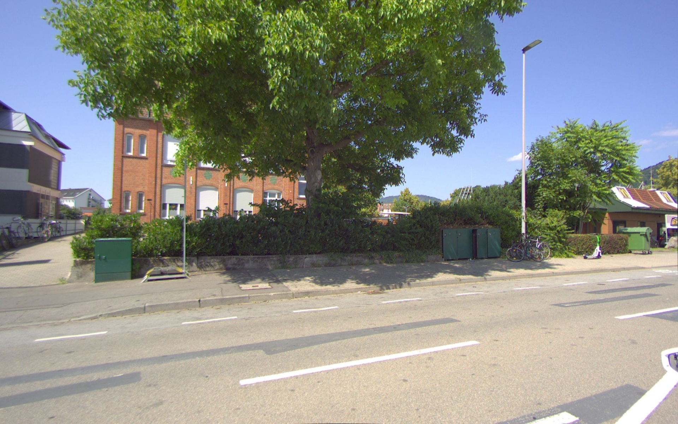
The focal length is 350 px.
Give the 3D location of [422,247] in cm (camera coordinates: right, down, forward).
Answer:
(309, 122, 1334)

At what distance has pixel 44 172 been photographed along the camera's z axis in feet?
95.7

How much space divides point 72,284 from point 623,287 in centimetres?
1360

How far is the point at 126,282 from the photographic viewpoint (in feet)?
28.5

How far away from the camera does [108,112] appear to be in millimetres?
8687

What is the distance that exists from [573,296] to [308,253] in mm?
7270

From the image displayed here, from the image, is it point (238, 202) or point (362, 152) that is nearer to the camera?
point (362, 152)

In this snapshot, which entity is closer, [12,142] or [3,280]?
[3,280]

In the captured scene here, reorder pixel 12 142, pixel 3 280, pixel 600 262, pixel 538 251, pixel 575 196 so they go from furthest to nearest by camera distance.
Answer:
pixel 12 142 → pixel 575 196 → pixel 538 251 → pixel 600 262 → pixel 3 280

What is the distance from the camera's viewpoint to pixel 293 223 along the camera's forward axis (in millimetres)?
11348

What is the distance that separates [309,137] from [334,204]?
259 cm

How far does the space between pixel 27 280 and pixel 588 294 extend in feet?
45.2

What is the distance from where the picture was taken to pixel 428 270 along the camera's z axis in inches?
440

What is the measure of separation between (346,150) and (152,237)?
8.18 m

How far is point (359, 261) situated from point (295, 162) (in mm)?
4343

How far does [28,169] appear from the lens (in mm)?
26296

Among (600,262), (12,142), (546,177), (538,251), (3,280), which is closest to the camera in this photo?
(3,280)

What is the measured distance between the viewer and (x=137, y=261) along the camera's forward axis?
9390mm

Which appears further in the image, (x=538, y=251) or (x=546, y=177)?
(x=546, y=177)

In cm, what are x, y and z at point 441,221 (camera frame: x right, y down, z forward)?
(420, 27, 1465)

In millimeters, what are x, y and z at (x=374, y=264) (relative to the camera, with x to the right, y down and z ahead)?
(1106, 1615, 11774)

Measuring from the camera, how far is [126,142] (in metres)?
26.9

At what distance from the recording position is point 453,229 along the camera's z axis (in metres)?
14.1
